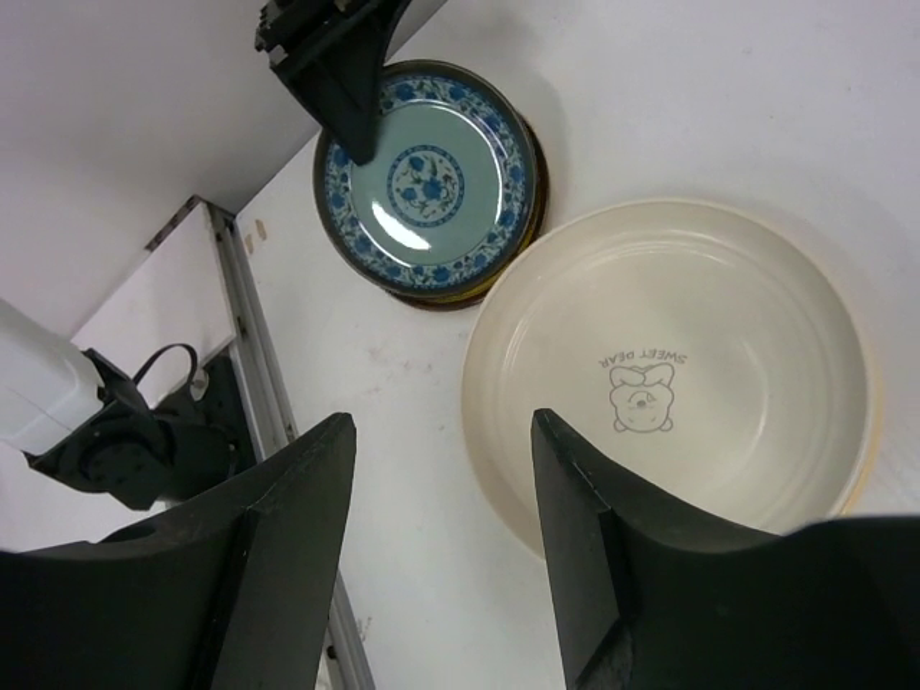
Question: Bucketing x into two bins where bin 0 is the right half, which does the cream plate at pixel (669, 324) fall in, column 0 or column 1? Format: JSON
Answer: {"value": "column 0"}

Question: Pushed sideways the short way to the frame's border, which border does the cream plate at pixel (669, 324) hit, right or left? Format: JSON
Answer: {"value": "right"}

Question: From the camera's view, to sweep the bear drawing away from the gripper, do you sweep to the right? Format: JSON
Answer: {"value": "yes"}

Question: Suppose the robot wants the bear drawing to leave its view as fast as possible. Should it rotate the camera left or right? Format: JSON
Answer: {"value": "left"}

